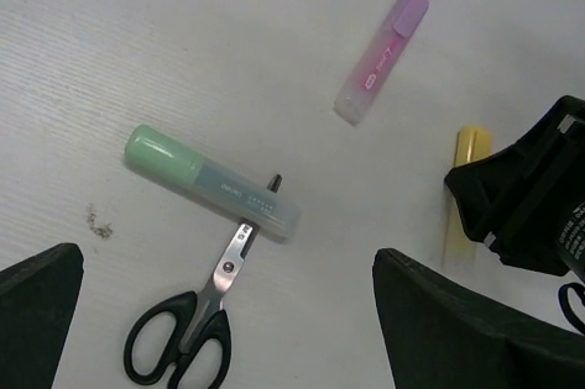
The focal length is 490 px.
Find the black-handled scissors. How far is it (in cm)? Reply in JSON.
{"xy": [199, 315], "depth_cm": 29.7}
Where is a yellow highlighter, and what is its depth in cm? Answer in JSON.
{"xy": [474, 140], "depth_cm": 36.6}
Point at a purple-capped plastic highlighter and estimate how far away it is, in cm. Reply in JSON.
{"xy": [361, 88], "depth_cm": 34.3}
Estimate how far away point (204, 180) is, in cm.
29.5
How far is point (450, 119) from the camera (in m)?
0.377
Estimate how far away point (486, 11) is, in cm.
40.2
